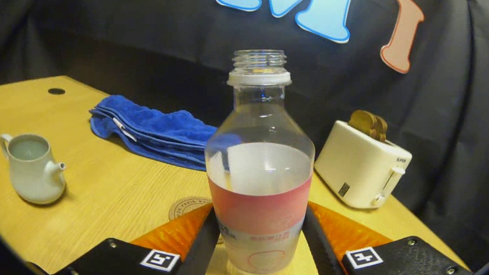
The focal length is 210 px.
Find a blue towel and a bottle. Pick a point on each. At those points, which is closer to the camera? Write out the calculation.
Blue towel: pixel (165, 137), depth ≈ 32.4 cm
Bottle: pixel (259, 151), depth ≈ 8.8 cm
Depths: 8.8 < 32.4
Closer to the camera: bottle
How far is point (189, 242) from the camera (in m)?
0.082
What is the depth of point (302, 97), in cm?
53.0
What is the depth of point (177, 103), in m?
0.525
